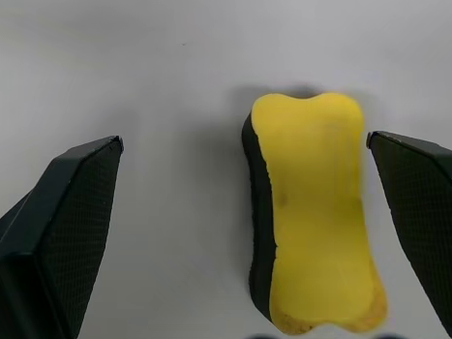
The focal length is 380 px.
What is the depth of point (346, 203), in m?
0.115
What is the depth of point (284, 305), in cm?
10.7
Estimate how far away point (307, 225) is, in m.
0.113
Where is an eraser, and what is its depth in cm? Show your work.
Location: (315, 202)
Edges: (308, 98), (320, 324)
Span in the image = √((320 − 308)² + (324 − 98)²) = 226 px
Actual span ≈ 6.7 cm
Depth = focal length × actual span ÷ span in the image = 380 × 6.7 ÷ 226 = 11.3 cm
